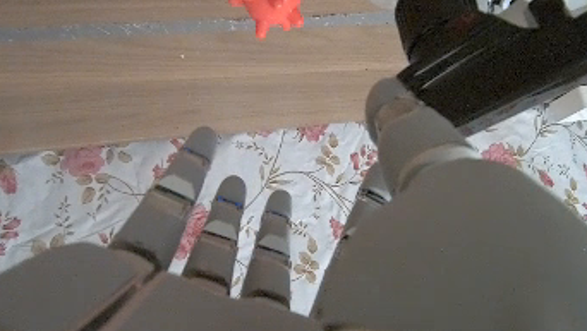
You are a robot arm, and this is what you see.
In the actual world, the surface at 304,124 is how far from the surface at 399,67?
18.7 cm

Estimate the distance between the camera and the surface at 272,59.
47.7 cm

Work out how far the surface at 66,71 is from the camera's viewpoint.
42.6 cm

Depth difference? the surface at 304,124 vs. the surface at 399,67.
11.8 cm

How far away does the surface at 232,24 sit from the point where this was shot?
41.0 cm

